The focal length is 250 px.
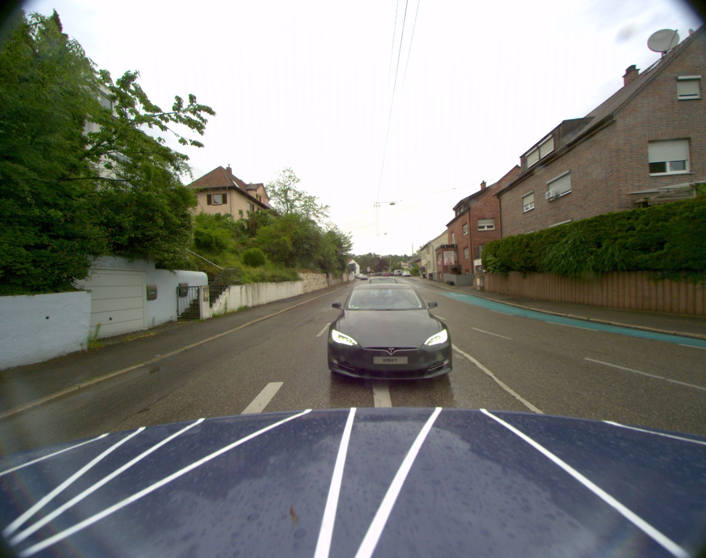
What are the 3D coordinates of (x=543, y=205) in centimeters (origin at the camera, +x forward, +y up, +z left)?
(1705, 496, -1280)

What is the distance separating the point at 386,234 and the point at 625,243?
33412 millimetres

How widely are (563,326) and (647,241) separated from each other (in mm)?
4729

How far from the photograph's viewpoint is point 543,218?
17.1 m

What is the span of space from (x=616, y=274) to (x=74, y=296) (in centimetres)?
1841

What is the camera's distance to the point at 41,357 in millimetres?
5480

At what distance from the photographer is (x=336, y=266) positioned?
42171 millimetres

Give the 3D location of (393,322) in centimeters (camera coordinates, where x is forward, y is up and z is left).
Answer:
(440, -76, -70)

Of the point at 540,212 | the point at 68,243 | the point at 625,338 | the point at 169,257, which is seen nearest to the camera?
the point at 68,243

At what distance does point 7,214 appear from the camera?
4.80 meters

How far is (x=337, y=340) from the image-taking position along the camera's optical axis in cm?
384

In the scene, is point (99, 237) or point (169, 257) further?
point (169, 257)

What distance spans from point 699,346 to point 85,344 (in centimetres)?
1524

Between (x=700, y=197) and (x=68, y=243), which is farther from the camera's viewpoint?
(x=700, y=197)

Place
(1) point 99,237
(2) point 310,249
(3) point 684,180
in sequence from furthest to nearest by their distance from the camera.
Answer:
1. (2) point 310,249
2. (3) point 684,180
3. (1) point 99,237

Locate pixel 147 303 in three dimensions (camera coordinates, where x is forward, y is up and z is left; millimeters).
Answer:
(9389, -904, 7621)

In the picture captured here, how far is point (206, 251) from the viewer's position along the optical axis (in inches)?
609

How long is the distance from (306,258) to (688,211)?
27768mm

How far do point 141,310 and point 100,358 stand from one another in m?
3.40

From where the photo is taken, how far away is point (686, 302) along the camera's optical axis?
8.79 meters

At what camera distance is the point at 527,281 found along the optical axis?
49.4ft

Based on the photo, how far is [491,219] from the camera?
1100 inches

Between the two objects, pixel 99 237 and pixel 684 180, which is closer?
pixel 99 237
